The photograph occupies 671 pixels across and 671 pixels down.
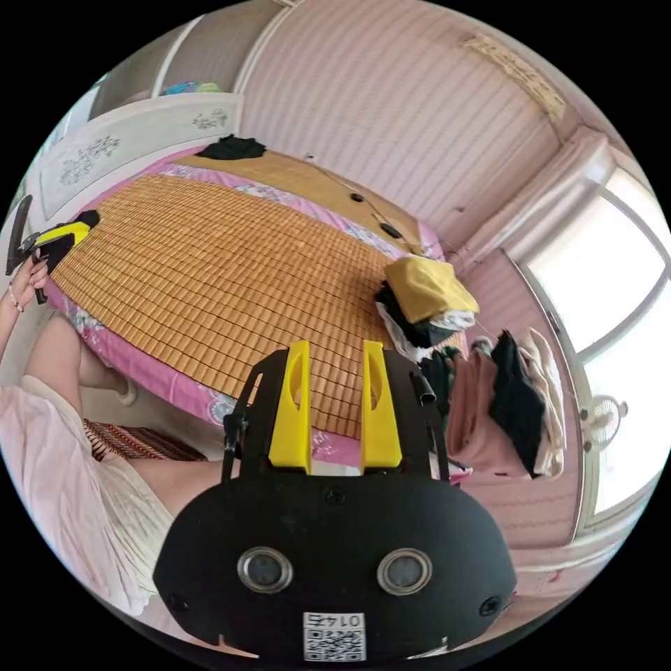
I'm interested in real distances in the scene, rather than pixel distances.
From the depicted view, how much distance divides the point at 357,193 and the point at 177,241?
1513mm

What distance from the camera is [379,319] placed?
2.378 ft

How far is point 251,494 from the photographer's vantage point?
0.143ft

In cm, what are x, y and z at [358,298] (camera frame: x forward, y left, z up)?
(73.7, -9.4, 16.8)

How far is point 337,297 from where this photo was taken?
0.695 metres

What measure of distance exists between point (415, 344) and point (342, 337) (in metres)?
0.290

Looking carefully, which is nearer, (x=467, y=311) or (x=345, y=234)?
(x=467, y=311)

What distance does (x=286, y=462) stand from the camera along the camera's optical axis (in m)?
0.058

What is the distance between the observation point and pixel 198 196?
2.249ft

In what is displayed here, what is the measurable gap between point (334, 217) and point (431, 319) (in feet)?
2.768

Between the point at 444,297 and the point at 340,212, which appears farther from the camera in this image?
the point at 340,212

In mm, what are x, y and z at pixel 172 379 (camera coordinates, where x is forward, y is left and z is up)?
(376, 386, -90)

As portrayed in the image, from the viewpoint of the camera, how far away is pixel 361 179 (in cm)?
154.6

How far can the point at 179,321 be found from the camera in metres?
0.428

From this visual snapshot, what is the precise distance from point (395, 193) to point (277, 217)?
4.880ft

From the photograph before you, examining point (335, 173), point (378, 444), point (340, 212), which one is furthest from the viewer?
point (335, 173)

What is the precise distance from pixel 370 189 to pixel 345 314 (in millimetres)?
1744

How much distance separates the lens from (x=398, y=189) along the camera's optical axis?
61.25 inches

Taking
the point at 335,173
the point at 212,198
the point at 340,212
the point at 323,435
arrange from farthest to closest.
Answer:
the point at 335,173 > the point at 340,212 > the point at 212,198 > the point at 323,435

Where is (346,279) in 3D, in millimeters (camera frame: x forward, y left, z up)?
(762, -51, 247)

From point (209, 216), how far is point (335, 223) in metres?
0.648

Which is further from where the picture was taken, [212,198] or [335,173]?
[335,173]

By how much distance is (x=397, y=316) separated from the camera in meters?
0.718
